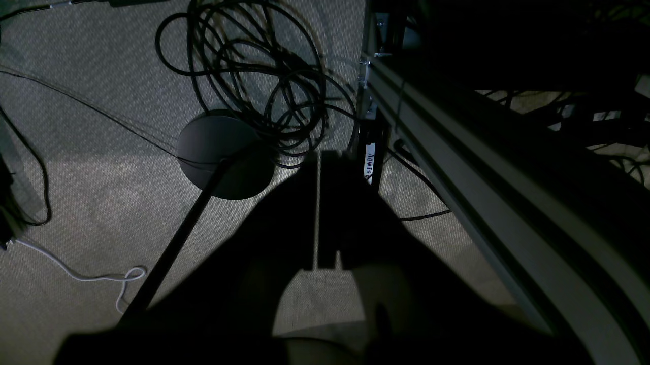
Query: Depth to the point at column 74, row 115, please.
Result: The point at column 74, row 115 sits 25.2 cm from the camera.
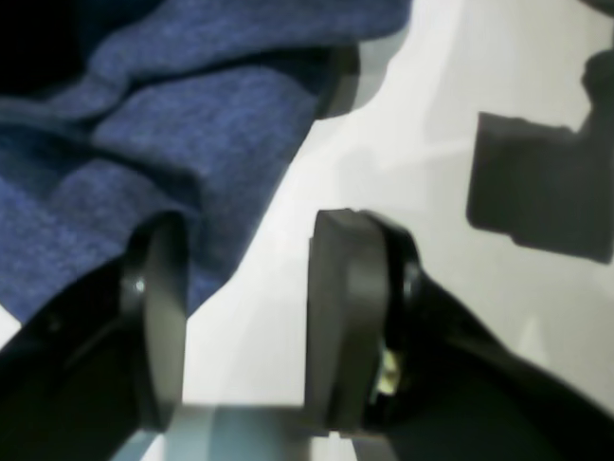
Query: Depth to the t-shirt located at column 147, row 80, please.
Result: The t-shirt located at column 147, row 80 sits 11.2 cm from the camera.
